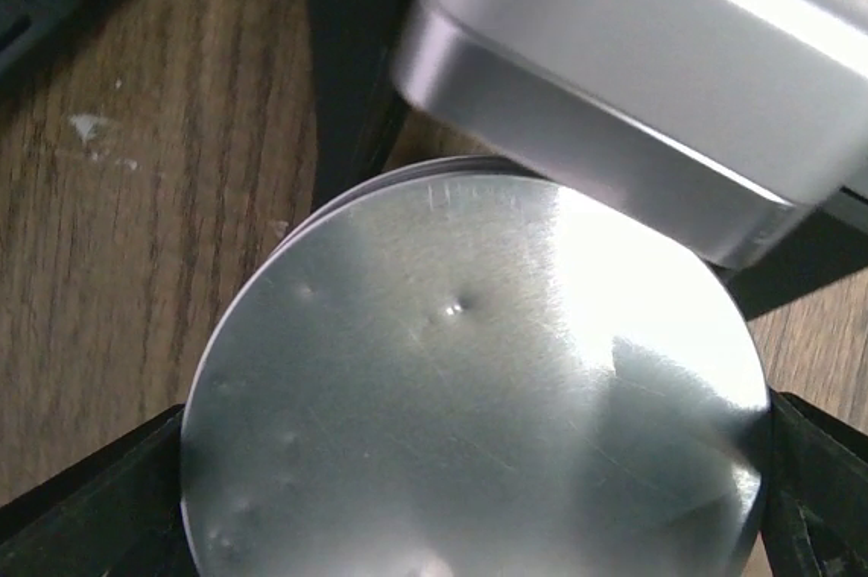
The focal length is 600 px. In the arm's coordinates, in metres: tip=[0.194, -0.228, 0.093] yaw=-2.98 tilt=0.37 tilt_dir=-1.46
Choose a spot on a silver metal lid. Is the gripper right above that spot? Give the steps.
Silver metal lid: pixel (479, 375)
Where the gripper would land: (484, 434)
Error right in the picture: about -0.001 m
Error up in the picture: about 0.014 m
Picture right, in the arm's axes = (cos(yaw), sin(yaw)) = (cos(-2.98), sin(-2.98)) = (-0.987, -0.161)
Picture up, in the arm's axes = (-sin(yaw), cos(yaw)) = (0.161, -0.987)
Move = error right * picture right + error up * picture up = -0.001 * (-0.987, -0.161) + 0.014 * (0.161, -0.987) = (0.003, -0.014) m
Goal = tip + move = (0.194, -0.228) + (0.003, -0.014) = (0.197, -0.242) m
Length of the move = sqrt(0.003^2 + (-0.014)^2) = 0.014 m
Lined up (within 0.02 m)? 0.014 < 0.02, so yes
